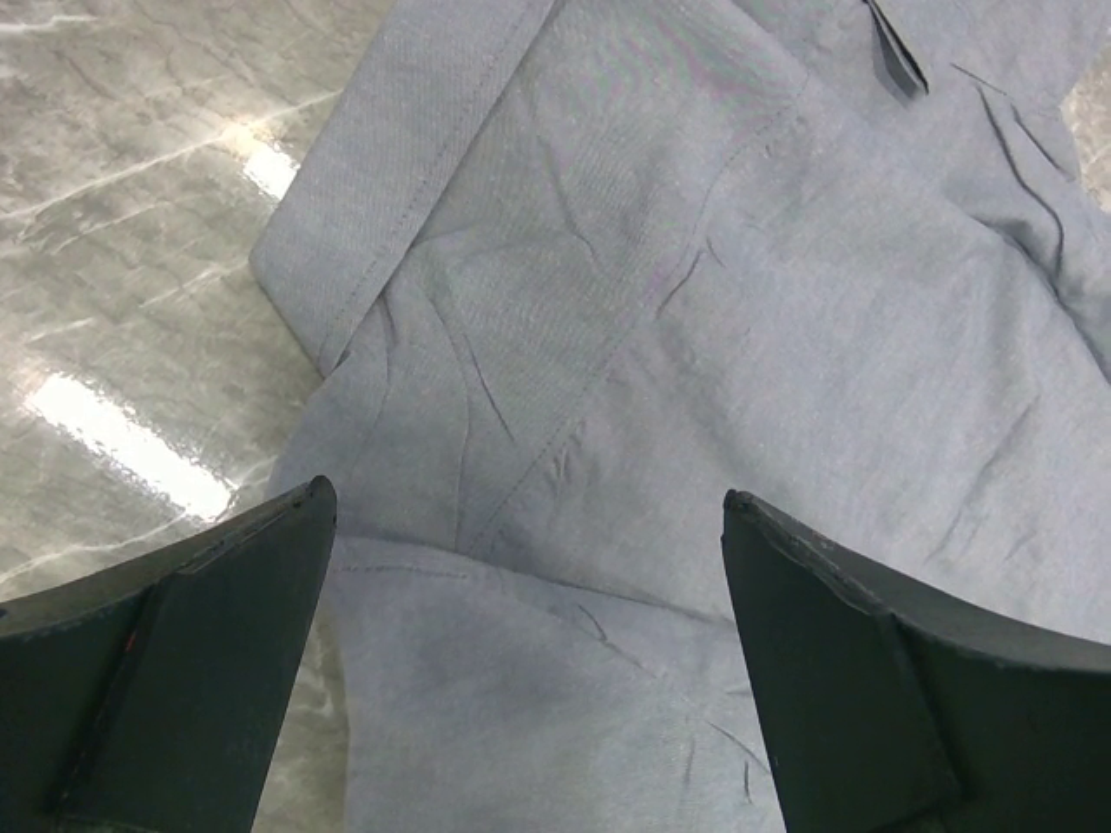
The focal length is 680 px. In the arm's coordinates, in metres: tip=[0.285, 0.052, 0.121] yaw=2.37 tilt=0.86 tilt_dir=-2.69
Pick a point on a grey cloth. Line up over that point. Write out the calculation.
Grey cloth: pixel (611, 264)
Where the gripper would land: (434, 444)
Error right in the picture ≈ 0.065 m
Error up in the picture ≈ 0.067 m
Picture right, in the arm's axes = (cos(yaw), sin(yaw)) = (cos(2.37), sin(2.37)) = (-0.717, 0.697)
Picture up, in the arm's axes = (-sin(yaw), cos(yaw)) = (-0.697, -0.717)
Move = error right × picture right + error up × picture up = 0.065 × (-0.717, 0.697) + 0.067 × (-0.697, -0.717) = (-0.093, -0.003) m
New position = tip + move = (0.285, 0.052) + (-0.093, -0.003) = (0.192, 0.049) m
Distance to move = √((-0.093)² + (-0.003)²) = 0.093 m
Lined up already (within 0.02 m)? 0.093 ≥ 0.02, so no
